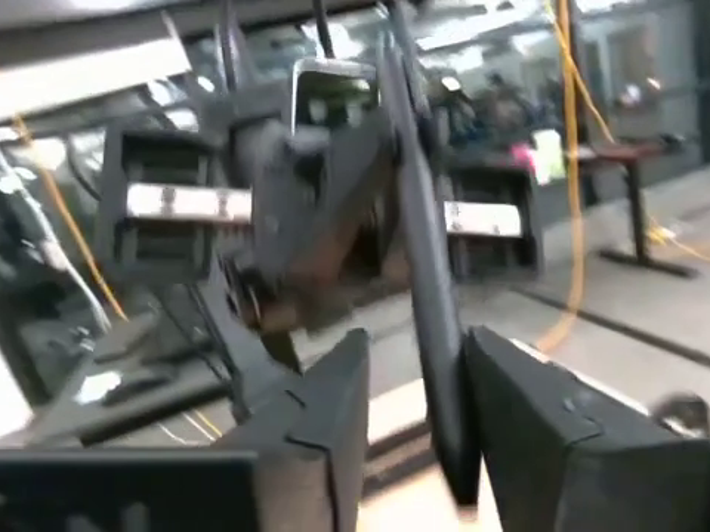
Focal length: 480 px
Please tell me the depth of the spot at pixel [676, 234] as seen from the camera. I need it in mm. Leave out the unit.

3204

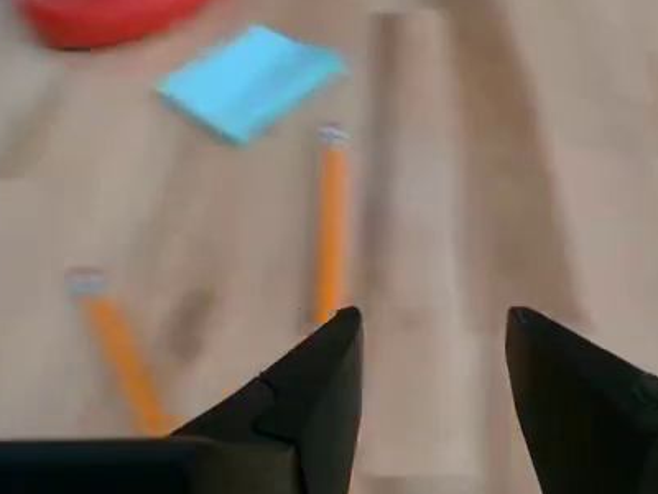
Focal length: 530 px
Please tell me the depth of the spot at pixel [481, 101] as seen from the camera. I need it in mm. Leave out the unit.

272

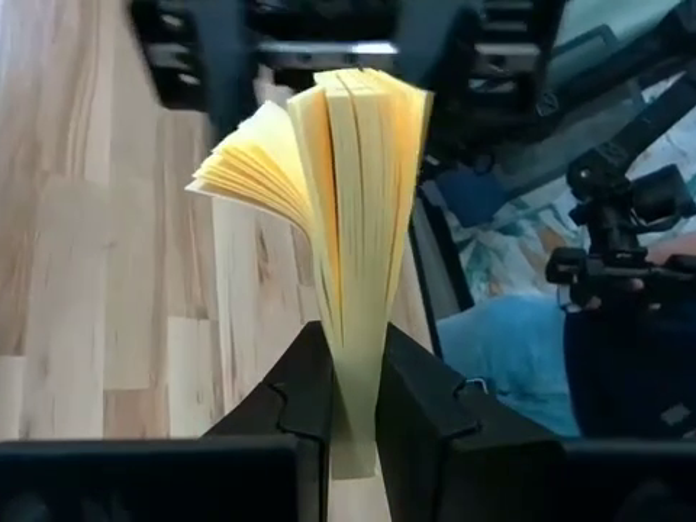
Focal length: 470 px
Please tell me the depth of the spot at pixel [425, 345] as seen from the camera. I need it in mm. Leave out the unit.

587

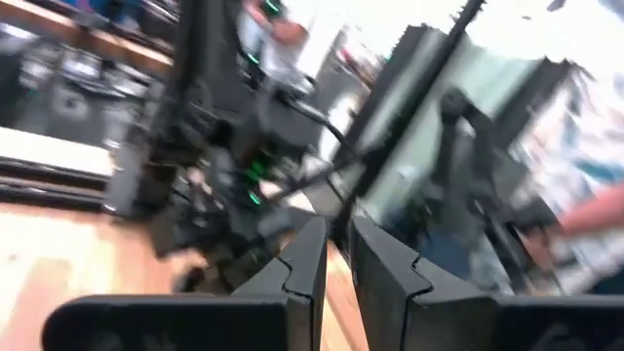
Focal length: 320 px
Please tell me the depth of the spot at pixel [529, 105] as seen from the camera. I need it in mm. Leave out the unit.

2218

